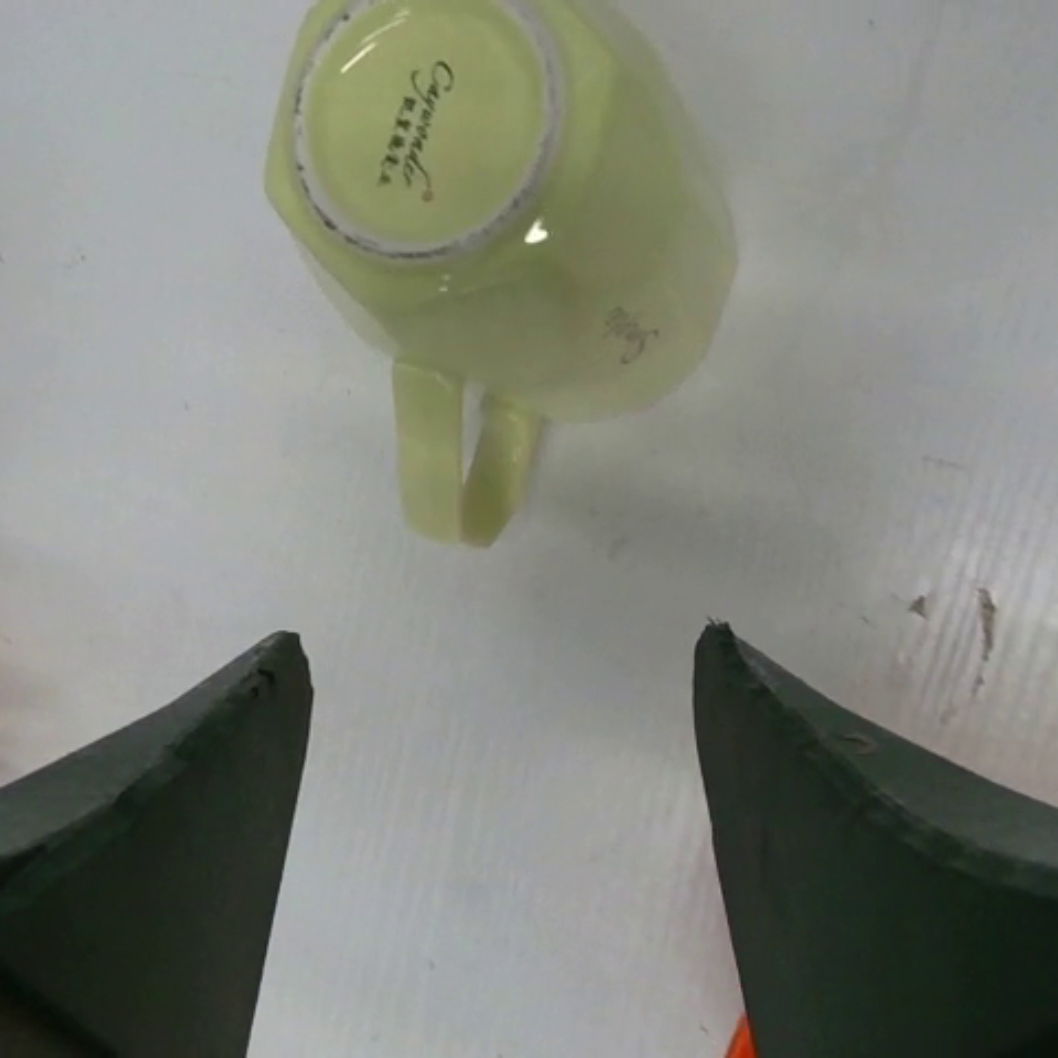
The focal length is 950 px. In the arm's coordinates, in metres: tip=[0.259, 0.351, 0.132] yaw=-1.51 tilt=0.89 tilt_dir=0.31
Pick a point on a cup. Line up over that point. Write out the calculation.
Cup: at (497, 197)
Going straight down, the gripper lands at: (630, 592)
Error right in the image ≈ 0.000 m
Error up in the image ≈ 0.070 m
Image right, in the arm's axes = (cos(yaw), sin(yaw)) = (cos(-1.51), sin(-1.51)) = (0.061, -0.998)
Image up, in the arm's axes = (-sin(yaw), cos(yaw)) = (0.998, 0.061)
Move = error right × image right + error up × image up = 0.000 × (0.061, -0.998) + 0.070 × (0.998, 0.061) = (0.070, 0.004) m
Goal = tip + move = (0.259, 0.351) + (0.070, 0.004) = (0.329, 0.355) m
Distance to move = √(0.070² + 0.004²) = 0.070 m
Lined up before the move (within 0.02 m)? 0.070 ≥ 0.02, so no
